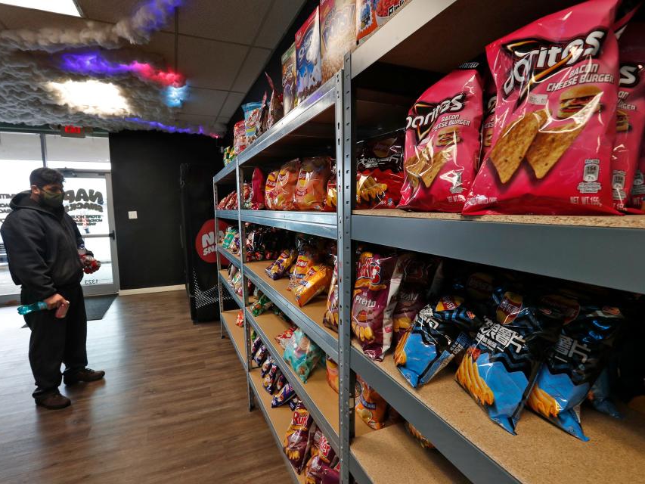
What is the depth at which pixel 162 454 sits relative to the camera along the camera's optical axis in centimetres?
185

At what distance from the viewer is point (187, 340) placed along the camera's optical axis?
349cm

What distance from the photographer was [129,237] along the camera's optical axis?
5.50 m

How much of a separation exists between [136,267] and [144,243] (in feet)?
1.52

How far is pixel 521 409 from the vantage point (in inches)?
21.1

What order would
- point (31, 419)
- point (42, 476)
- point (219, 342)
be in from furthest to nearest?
point (219, 342), point (31, 419), point (42, 476)

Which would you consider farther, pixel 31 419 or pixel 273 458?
pixel 31 419

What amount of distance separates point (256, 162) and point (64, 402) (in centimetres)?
235

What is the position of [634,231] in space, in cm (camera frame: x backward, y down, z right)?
(-31, -1, 32)

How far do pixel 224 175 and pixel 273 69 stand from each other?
127cm

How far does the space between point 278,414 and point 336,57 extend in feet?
5.85

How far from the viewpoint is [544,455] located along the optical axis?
47 cm

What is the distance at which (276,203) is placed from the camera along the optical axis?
1.54 meters

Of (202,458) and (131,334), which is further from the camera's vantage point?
(131,334)

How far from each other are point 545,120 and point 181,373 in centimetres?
314

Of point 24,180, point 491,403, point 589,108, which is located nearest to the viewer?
point 589,108

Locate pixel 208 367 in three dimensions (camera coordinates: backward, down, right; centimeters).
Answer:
(-289, 119, -109)

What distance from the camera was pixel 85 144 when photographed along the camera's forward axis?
208 inches

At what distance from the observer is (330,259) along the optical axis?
1574 millimetres

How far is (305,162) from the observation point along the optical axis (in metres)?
1.37

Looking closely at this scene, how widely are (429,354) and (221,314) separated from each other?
9.99ft

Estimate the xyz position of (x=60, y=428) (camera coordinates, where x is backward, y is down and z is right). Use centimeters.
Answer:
(-210, 130, -183)

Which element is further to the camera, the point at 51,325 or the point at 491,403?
the point at 51,325
